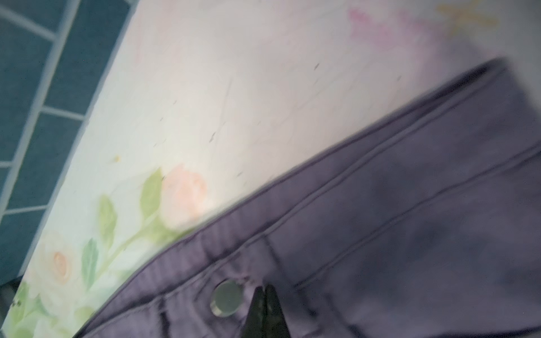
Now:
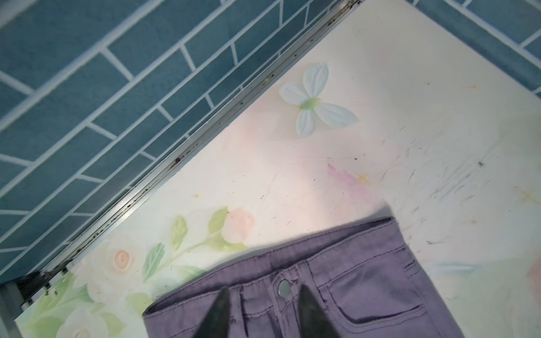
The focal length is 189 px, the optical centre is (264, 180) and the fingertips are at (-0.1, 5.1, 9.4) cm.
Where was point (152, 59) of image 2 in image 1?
out of view
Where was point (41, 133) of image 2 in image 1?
out of view
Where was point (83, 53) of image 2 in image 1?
out of view
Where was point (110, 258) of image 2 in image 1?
[50, 263]
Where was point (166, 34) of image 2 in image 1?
out of view
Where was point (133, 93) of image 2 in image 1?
out of view
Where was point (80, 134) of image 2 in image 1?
out of view
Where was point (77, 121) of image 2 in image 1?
out of view
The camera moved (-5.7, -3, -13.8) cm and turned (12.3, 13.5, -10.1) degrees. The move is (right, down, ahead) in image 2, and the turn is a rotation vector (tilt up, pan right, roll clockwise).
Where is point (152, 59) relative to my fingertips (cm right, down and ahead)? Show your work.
In image 1: out of view, so can't triangulate
Estimated depth ≈ 20.2 cm
Right of the camera ≈ -12.0 cm
Down from the camera ≈ -12.1 cm
Offset = (right, down, depth) - fingertips = (-12.0, -12.1, 20.2) - (-0.1, 5.1, 9.4) = (-11.9, -17.2, 10.8) cm
If I closed now, would that point be between the fingertips? no
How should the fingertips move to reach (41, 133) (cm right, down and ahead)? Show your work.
In image 1: out of view, so can't triangulate
Estimated depth ≈ 17.8 cm
Right of the camera = (x - centre x) * depth / focal length = (41 - 264) * 17.8 / 189 = -21.0 cm
Down from the camera = (y - centre y) * depth / focal length = (133 - 180) * 17.8 / 189 = -4.4 cm
Offset = (right, down, depth) - fingertips = (-21.0, -4.4, 17.8) - (-0.1, 5.1, 9.4) = (-20.9, -9.5, 8.4) cm
If I closed now, would that point be between the fingertips? no
